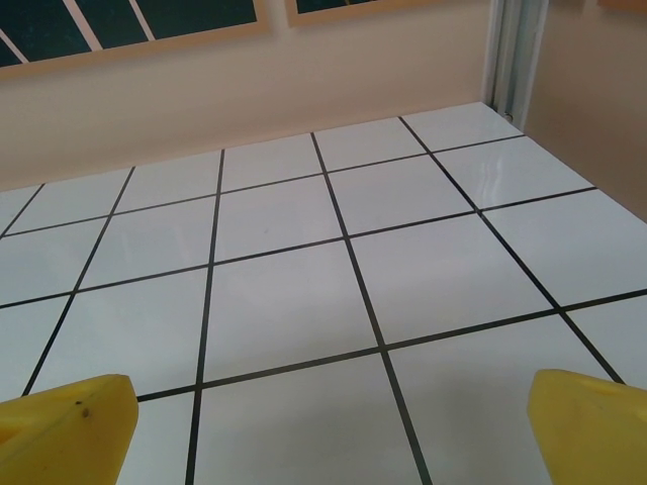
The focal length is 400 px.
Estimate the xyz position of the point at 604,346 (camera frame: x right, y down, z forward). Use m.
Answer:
(0.141, 0.050, 0.198)

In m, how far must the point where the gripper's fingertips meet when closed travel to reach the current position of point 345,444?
0.101

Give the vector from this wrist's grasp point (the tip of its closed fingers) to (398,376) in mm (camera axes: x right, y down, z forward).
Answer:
(36, 31, 107)

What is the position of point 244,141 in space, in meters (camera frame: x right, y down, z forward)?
(-0.092, -0.123, 0.467)

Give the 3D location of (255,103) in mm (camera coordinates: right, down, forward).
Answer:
(-76, -161, 449)

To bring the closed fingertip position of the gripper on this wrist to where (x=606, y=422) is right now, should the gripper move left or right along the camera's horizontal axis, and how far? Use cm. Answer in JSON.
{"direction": "right", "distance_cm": 4.7}

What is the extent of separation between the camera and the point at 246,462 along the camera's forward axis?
17.7 centimetres

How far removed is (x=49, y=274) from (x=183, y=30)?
267 mm

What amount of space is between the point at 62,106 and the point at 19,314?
0.840 ft

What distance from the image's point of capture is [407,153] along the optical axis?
38.0 cm

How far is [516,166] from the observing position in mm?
337

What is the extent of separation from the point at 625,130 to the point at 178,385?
1.261ft

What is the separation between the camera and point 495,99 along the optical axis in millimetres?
462

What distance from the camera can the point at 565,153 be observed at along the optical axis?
1.314 ft

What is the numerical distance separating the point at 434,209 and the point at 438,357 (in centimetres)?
13.3

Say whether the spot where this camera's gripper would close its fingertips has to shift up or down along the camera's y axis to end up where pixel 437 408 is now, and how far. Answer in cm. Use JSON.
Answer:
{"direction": "down", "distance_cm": 4.1}

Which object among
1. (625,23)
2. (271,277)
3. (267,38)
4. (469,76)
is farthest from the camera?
(469,76)

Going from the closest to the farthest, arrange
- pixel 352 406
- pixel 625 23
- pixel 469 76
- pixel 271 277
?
1. pixel 352 406
2. pixel 271 277
3. pixel 625 23
4. pixel 469 76

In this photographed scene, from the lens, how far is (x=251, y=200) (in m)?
0.349

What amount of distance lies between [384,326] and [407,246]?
2.85 inches

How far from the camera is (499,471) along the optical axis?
6.33 inches

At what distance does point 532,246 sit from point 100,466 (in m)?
0.260

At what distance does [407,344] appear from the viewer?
0.214 metres

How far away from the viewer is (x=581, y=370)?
190 mm

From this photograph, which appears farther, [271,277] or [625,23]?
[625,23]

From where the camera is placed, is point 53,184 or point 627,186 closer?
point 627,186
